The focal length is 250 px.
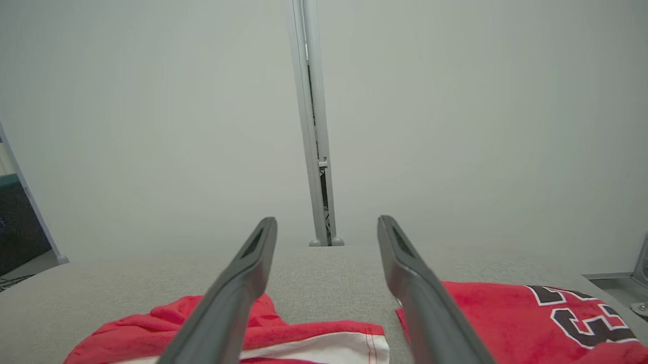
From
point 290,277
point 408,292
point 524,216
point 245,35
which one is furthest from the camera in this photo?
point 524,216

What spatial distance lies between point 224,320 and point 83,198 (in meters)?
1.07

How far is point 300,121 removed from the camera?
686mm

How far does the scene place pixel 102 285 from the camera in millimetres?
422

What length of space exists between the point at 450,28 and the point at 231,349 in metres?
0.77

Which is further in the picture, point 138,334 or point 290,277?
point 290,277

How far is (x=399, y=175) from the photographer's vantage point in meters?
0.72

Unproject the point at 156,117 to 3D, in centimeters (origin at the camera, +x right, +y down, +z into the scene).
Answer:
(-48.1, -24.5, 70.6)

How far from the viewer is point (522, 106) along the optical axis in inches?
24.41

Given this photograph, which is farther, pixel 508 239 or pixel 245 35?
pixel 508 239

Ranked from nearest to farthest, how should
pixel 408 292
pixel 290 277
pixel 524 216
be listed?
pixel 408 292 → pixel 290 277 → pixel 524 216

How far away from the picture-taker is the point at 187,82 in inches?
26.41

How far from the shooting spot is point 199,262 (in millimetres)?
475

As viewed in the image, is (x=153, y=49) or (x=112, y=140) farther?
(x=112, y=140)

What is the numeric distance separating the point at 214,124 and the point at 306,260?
1.640 feet

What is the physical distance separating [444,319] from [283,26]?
0.74m

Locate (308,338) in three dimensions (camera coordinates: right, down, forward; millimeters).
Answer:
(-13, 112, 204)

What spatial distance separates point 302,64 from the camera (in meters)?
0.64

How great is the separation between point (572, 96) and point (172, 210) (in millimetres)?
1169

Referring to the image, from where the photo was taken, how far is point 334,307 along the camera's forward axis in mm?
316

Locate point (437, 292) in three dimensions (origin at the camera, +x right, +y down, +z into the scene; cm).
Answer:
(3.2, 2.5, 7.0)

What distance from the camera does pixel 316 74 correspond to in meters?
0.65

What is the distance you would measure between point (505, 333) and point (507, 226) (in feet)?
2.06
